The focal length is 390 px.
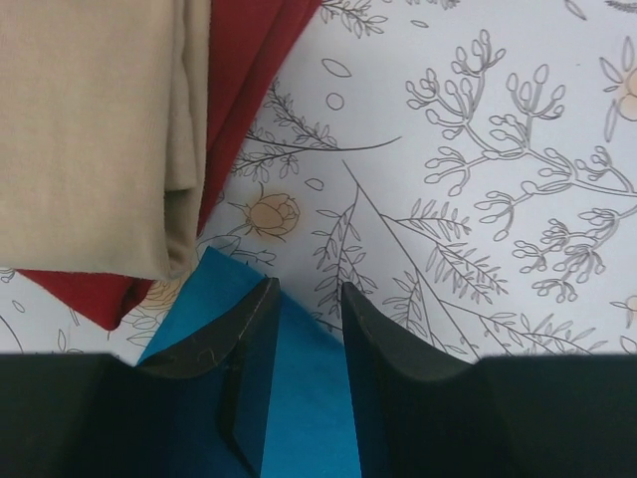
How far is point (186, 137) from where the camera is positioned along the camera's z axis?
11.3 cm

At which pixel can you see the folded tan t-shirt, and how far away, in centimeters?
(89, 130), 10.0 centimeters

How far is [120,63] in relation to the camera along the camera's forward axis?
10.0 cm

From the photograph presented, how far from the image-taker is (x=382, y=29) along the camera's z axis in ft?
0.436

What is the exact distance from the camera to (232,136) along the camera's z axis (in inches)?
5.26

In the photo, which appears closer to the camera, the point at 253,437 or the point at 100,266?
the point at 253,437

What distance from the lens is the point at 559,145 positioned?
134 mm

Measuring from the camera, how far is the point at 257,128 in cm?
14.5

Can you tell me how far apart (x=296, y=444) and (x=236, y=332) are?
0.328ft

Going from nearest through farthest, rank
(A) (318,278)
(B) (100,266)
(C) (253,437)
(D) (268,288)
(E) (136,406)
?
(E) (136,406) → (C) (253,437) → (B) (100,266) → (D) (268,288) → (A) (318,278)

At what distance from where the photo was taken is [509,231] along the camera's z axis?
14.1 cm

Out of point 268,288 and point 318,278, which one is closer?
point 268,288

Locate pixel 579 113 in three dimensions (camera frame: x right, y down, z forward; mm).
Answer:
(91, -44, 131)

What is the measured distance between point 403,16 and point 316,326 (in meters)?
0.117

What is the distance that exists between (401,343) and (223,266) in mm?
90

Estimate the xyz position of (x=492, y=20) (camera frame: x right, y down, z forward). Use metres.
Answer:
(0.060, -0.074, 0.128)

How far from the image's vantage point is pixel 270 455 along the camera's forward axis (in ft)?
0.559

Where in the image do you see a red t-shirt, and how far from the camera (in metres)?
(250,60), 0.123 metres
